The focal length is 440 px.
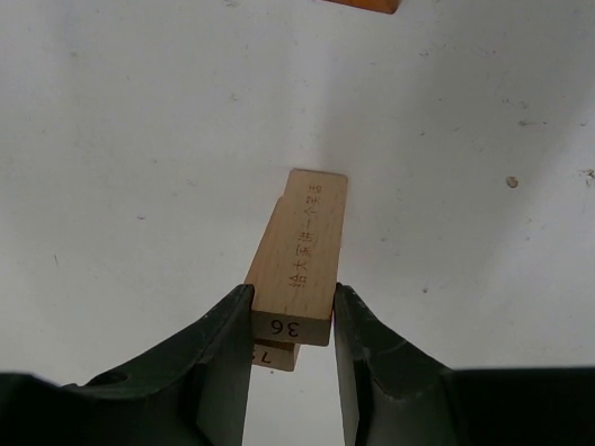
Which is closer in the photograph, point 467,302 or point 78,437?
point 78,437

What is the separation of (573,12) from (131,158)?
0.176 m

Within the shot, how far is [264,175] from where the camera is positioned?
19.2 centimetres

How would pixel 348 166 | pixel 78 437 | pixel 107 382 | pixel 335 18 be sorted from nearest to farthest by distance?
pixel 78 437 < pixel 107 382 < pixel 335 18 < pixel 348 166

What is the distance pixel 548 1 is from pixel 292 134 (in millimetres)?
94

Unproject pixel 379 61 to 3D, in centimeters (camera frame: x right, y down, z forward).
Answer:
(2.8, -5.5, 15.1)

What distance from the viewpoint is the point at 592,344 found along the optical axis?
21.0 cm

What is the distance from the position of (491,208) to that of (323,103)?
0.080m

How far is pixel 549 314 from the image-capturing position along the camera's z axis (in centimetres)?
20.5

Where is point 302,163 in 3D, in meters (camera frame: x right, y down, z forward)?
(0.002, -0.024, 0.184)

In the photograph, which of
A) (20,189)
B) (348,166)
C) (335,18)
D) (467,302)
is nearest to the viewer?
(335,18)

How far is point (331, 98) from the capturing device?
163 millimetres

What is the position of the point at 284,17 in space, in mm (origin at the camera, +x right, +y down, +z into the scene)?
(-4, -68, 149)

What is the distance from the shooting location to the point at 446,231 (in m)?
0.188

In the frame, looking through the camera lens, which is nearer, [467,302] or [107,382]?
[107,382]

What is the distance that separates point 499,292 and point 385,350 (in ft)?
0.465

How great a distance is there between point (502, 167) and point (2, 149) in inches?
8.96

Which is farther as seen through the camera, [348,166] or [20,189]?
[20,189]

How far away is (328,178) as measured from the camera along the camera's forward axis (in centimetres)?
18.0

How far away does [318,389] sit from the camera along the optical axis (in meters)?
0.295

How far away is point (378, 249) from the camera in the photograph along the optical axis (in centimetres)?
20.4

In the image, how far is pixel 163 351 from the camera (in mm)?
88

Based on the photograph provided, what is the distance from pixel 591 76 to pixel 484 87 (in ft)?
0.104
